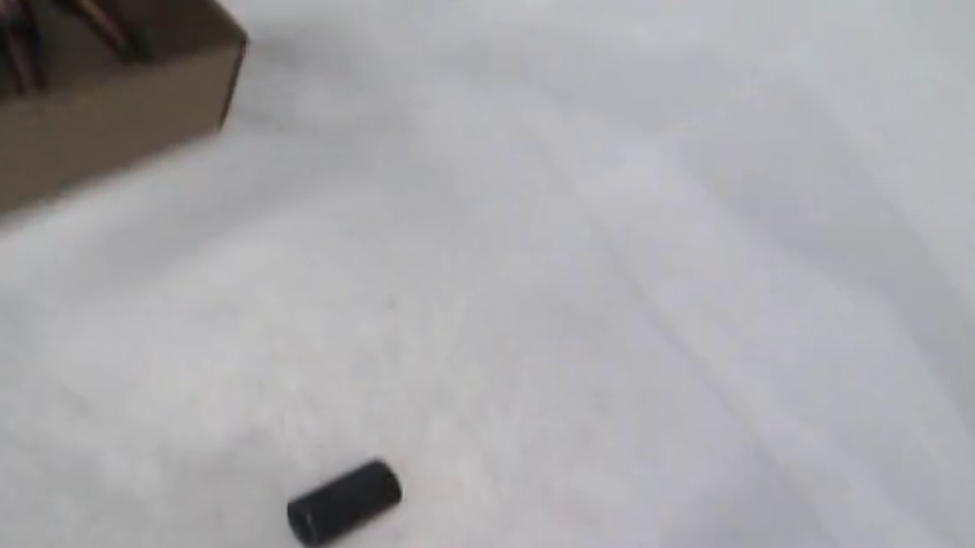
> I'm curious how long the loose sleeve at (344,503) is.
Roughly 4.3cm at its longest.
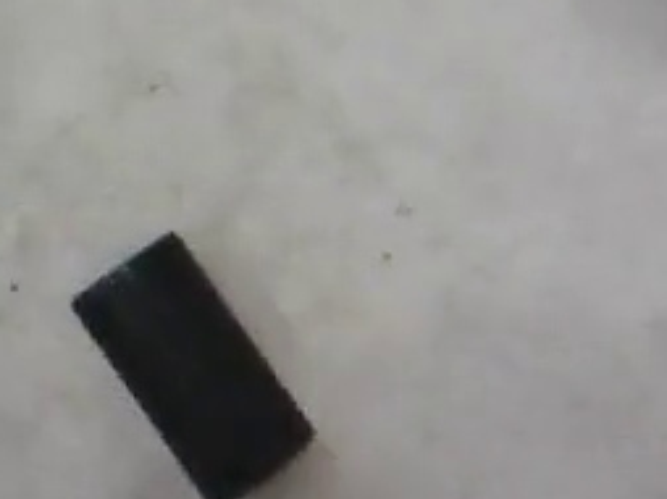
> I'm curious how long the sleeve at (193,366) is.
Roughly 3.7cm at its longest.
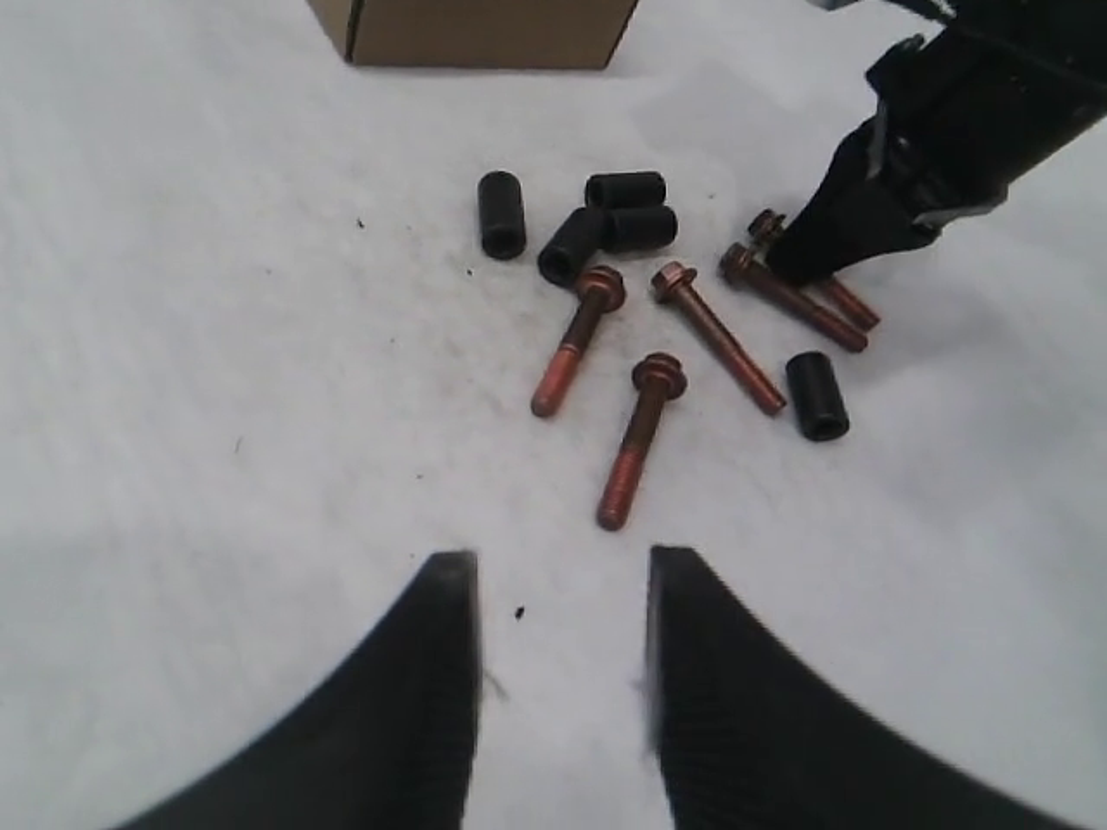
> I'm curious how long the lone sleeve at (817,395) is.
Roughly 3.4cm at its longest.
